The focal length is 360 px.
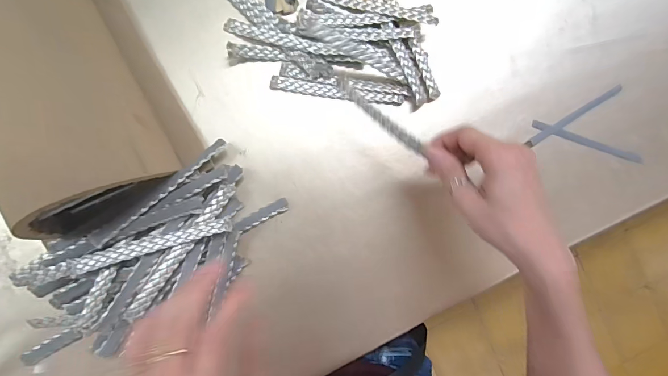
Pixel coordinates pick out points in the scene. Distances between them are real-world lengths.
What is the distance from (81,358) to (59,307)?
0.050 meters

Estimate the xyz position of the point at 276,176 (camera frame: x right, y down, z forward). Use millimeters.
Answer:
(-56, -11, 353)

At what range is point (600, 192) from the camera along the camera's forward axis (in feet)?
1.281

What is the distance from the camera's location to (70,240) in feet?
0.997

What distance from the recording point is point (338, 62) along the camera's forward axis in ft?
1.190

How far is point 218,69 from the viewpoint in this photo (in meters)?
0.349

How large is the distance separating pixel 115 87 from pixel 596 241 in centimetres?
145.1

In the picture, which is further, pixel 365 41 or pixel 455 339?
pixel 455 339

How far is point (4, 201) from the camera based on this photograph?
9.27 inches

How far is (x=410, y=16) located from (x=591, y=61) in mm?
218

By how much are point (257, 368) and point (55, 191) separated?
18.3 cm

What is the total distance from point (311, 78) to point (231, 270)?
200 millimetres

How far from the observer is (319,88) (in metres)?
0.359

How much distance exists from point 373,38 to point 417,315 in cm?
28.8

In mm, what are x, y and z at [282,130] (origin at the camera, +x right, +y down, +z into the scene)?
(-52, -57, 360)

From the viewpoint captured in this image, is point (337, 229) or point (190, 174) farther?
point (337, 229)

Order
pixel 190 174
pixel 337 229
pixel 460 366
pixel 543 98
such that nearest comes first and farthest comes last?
pixel 190 174, pixel 337 229, pixel 543 98, pixel 460 366

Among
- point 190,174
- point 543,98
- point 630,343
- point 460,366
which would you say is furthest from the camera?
point 630,343

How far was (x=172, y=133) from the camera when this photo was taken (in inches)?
12.81

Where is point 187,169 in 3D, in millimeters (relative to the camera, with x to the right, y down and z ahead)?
(-131, -17, 321)

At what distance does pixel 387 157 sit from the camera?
367mm

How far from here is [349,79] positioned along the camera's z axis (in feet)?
1.201
